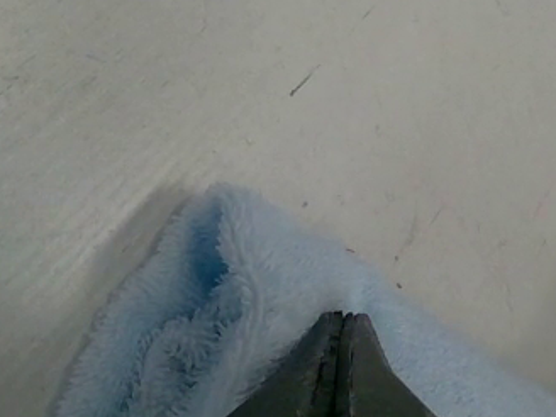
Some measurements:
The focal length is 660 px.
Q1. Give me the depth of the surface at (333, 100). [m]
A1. Its depth is about 0.179 m.

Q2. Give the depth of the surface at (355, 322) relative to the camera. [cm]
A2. Around 13.4 cm.

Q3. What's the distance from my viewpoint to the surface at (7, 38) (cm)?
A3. Looks like 13.3 cm.

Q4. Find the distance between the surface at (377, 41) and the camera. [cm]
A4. It's 18.9 cm away.

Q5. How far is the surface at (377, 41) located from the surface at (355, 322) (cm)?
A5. It's about 9.1 cm.

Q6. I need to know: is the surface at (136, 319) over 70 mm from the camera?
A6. yes

